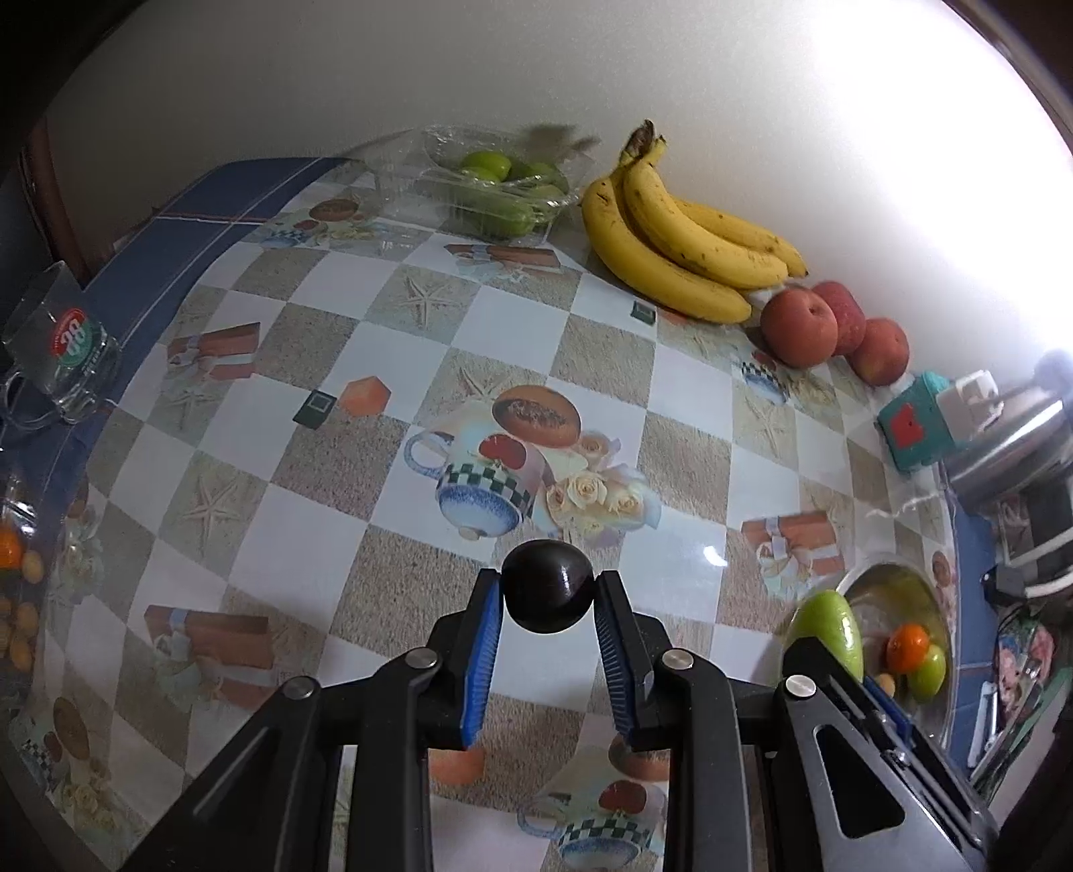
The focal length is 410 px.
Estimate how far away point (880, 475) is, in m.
0.29
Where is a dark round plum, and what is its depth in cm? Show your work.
Pixel: (548, 586)
Opposite edges: (539, 539), (558, 632)
Size in the image = √((558 - 539)² + (632 - 539)²) = 95 px
True size ≈ 2.8 cm
Depth = focal length × true size / size in the image = 410 × 2.8 / 95 = 12.1 cm
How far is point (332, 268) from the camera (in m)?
0.26
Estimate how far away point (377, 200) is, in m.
0.31
